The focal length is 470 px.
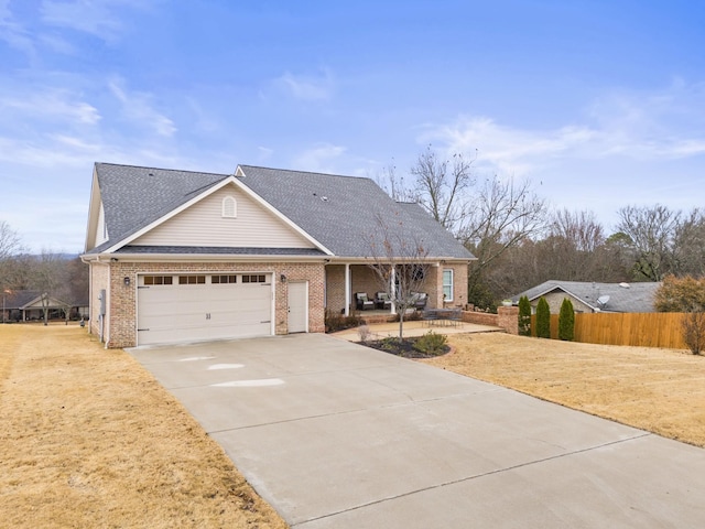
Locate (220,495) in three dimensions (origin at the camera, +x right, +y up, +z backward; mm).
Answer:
(-1337, -2343, -4789)

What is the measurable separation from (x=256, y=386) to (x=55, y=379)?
418 cm

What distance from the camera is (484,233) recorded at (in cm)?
3450

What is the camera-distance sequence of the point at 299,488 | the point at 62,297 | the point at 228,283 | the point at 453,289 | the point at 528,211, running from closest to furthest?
the point at 299,488 → the point at 228,283 → the point at 453,289 → the point at 528,211 → the point at 62,297

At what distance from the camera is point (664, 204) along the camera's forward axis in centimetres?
4375

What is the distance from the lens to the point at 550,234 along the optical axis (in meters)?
41.5

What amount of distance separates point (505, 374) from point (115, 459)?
8.28 metres

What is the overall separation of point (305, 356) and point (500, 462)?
24.7 ft

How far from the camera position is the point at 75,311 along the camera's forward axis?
2451 inches

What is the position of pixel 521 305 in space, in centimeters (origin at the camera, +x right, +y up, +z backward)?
(769, -188, -2145)

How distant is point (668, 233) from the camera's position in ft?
138

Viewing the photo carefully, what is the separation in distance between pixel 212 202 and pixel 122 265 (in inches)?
133

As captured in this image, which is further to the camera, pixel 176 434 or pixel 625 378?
pixel 625 378

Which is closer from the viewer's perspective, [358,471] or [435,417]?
[358,471]

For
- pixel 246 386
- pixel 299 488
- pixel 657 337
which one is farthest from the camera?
pixel 657 337

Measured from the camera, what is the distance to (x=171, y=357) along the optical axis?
12.4 metres

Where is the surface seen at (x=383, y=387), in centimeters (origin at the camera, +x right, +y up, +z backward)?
(63, -248, -954)

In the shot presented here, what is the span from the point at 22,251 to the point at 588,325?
2108 inches

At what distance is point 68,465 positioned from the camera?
542 centimetres

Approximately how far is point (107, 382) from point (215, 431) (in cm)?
399

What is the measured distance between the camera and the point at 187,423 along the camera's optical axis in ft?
23.1

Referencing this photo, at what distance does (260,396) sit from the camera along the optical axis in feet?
28.7

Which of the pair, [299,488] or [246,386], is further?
[246,386]
